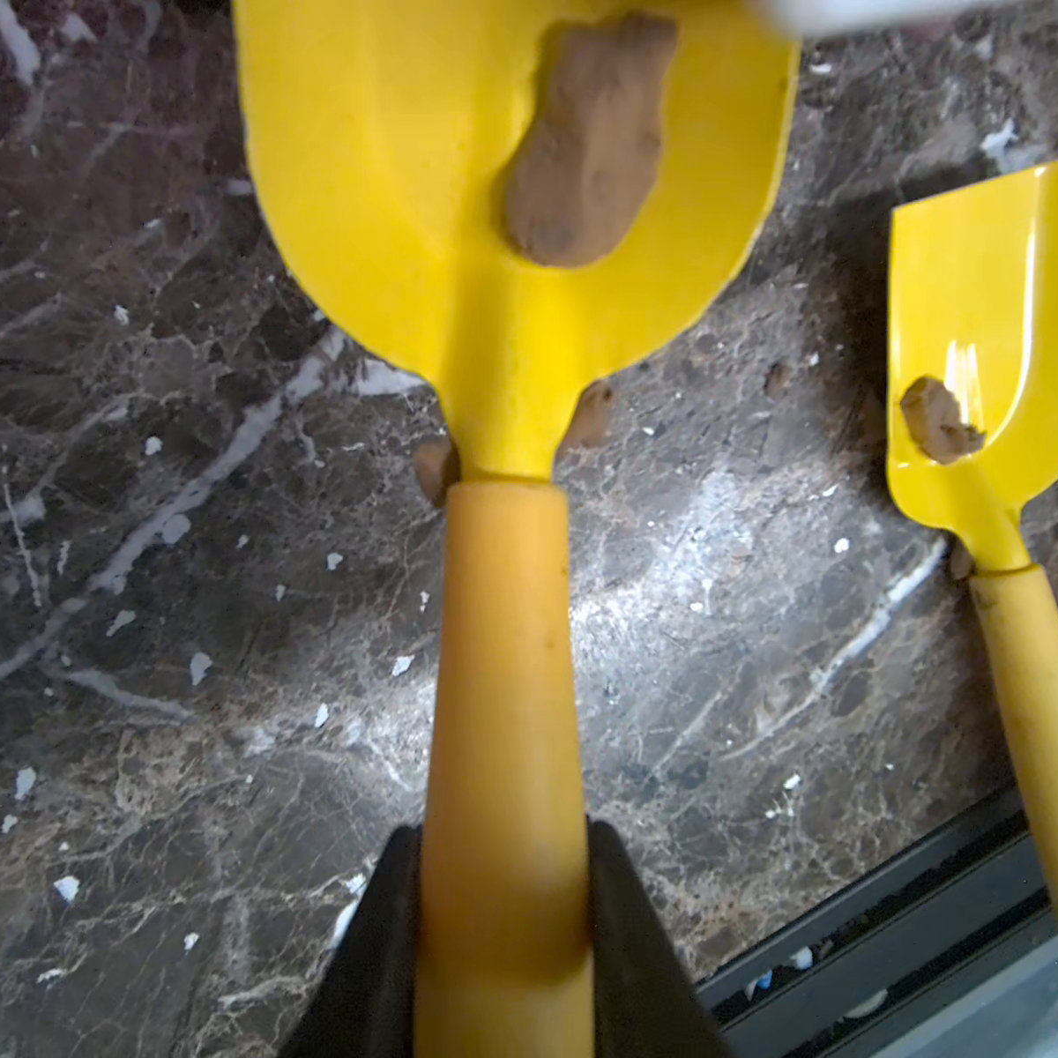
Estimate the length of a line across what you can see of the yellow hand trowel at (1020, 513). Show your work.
Actual span ≈ 18.9 cm
Opposite edges: (997, 179), (1047, 884)
Apparent span = √((1047 - 997)² + (884 - 179)²) = 707 px
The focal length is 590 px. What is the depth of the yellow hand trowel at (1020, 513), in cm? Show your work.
Depth = focal length · actual span / apparent span = 590 · 18.9 / 707 = 15.8 cm
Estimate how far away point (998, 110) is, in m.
0.170
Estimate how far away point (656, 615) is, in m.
0.176
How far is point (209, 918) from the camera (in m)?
0.171
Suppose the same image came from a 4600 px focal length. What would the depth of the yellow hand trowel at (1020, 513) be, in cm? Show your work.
Depth = focal length · actual span / apparent span = 4600 · 18.9 / 707 = 123.0 cm
